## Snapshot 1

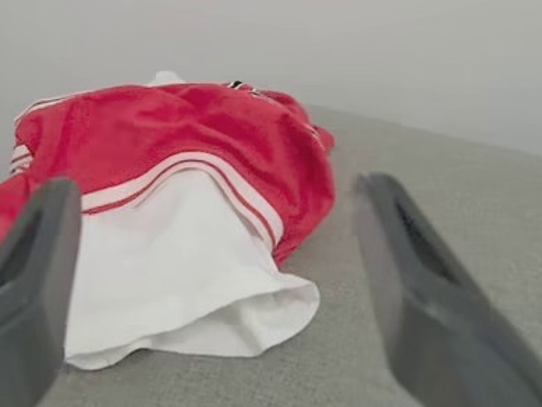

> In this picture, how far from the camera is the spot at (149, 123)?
approx. 13.6 inches
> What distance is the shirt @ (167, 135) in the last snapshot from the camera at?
approx. 13.4 inches
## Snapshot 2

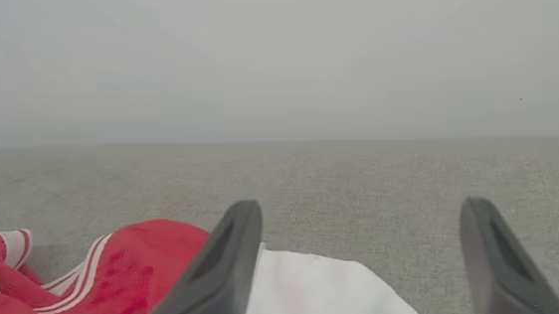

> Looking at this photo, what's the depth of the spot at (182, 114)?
approx. 24.6 inches
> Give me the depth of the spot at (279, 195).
approx. 14.1 inches
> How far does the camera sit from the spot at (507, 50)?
approx. 18.8 inches
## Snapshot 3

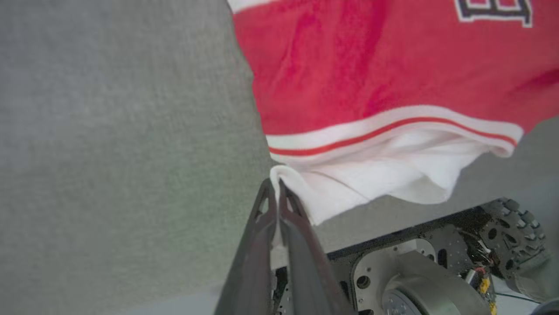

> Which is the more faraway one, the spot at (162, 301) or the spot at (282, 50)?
the spot at (162, 301)
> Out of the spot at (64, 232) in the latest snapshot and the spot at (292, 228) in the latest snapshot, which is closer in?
the spot at (292, 228) in the latest snapshot
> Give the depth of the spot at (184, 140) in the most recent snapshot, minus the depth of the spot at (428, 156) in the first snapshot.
-12.8 inches
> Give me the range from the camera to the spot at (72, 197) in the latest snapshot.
approx. 5.0 inches
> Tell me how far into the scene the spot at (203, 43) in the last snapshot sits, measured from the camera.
approx. 4.6 inches
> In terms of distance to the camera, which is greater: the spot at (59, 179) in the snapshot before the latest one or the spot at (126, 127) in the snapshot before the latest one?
the spot at (126, 127) in the snapshot before the latest one
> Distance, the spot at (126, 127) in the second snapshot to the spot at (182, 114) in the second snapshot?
approx. 3.2 inches
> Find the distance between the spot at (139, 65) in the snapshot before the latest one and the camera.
approx. 23.6 inches
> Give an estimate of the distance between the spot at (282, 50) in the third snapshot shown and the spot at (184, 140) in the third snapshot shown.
approx. 3.0 inches
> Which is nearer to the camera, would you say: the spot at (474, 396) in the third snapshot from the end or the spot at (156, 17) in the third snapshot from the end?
the spot at (474, 396) in the third snapshot from the end
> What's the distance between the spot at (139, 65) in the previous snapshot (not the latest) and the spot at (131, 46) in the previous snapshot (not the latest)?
approx. 0.9 inches
